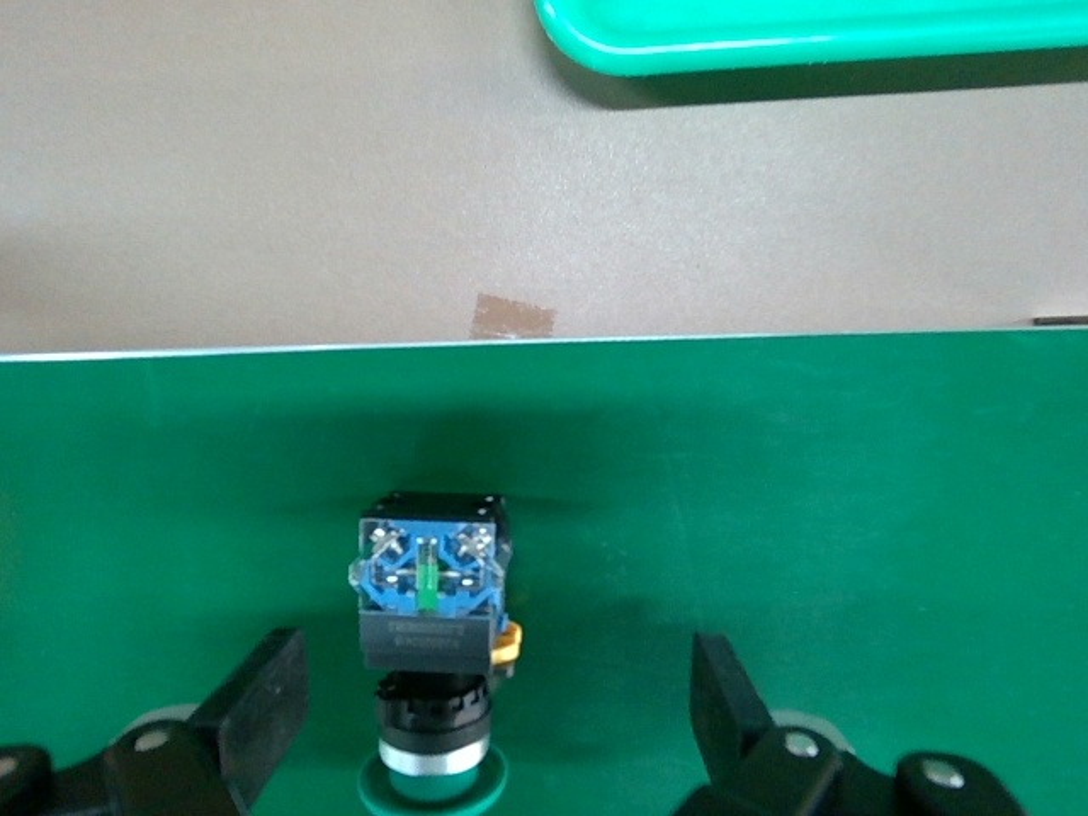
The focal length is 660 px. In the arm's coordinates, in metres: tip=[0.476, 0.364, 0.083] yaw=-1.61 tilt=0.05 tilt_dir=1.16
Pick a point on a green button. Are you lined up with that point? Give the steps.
Green button: at (427, 646)
Going straight down, the gripper lands at: (505, 650)
Gap right in the picture ≈ -0.016 m
Gap up in the picture ≈ 0.007 m
Picture right, in the arm's axes = (cos(yaw), sin(yaw)) = (cos(-1.61), sin(-1.61)) = (-0.039, -0.999)
Picture up, in the arm's axes = (-sin(yaw), cos(yaw)) = (0.999, -0.039)
Move = gap right × picture right + gap up × picture up = -0.016 × (-0.039, -0.999) + 0.007 × (0.999, -0.039) = (0.008, 0.016) m
Goal = tip + move = (0.476, 0.364) + (0.008, 0.016) = (0.484, 0.380) m
Distance to move = √(0.008² + 0.016²) = 0.018 m
Lined up (within 0.02 m)? 0.018 < 0.02, so yes
